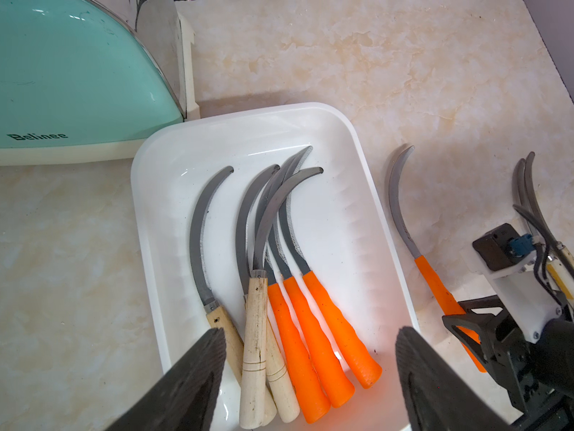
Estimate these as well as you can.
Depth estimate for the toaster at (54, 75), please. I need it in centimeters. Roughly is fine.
19
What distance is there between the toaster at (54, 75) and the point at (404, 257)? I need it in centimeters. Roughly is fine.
41
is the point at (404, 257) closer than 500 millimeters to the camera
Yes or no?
yes
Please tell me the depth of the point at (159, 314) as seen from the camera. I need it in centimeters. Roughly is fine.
23
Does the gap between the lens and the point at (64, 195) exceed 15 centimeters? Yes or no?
yes
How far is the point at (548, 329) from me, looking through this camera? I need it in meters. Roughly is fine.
0.20
